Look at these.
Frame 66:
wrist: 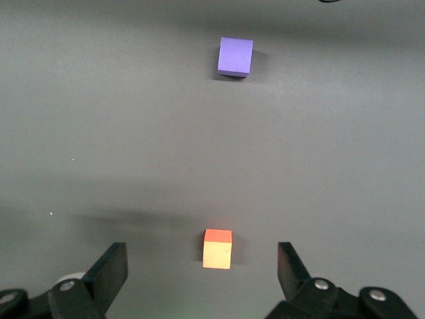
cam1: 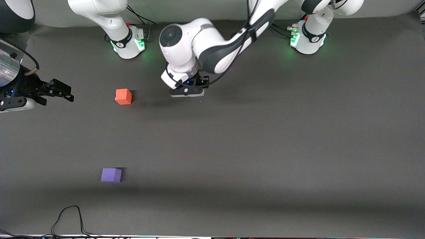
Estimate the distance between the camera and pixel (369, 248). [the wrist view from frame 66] approx. 0.604 m
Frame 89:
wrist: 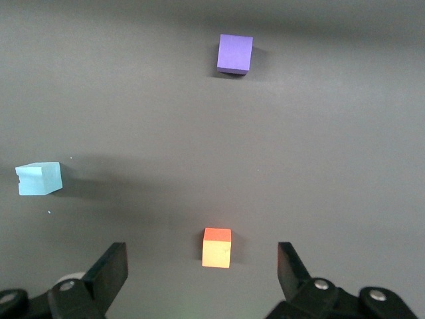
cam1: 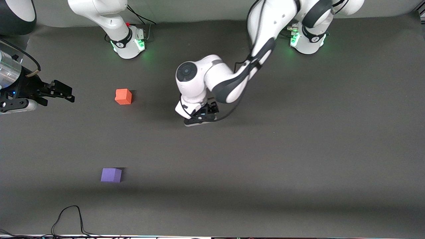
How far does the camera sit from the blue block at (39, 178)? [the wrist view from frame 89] approx. 0.543 m
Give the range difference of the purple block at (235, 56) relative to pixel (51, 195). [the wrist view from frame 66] approx. -0.128 m
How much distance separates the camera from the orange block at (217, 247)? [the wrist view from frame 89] approx. 0.554 m
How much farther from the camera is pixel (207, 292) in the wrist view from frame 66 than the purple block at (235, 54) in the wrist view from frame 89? 0.163 m
